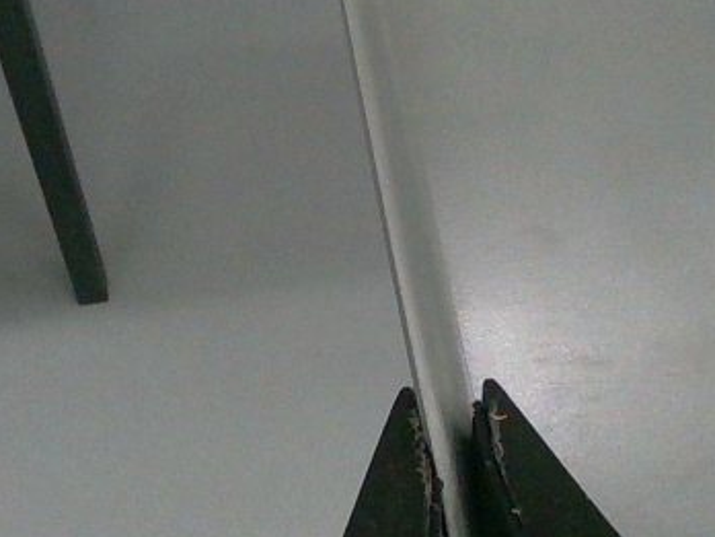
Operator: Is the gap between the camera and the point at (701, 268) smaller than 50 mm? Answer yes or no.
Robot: no
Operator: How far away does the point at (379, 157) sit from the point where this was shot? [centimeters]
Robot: 11 cm
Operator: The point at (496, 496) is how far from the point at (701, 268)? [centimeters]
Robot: 5 cm
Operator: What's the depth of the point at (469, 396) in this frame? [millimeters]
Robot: 102 mm
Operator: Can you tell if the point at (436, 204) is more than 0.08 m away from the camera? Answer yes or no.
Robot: yes
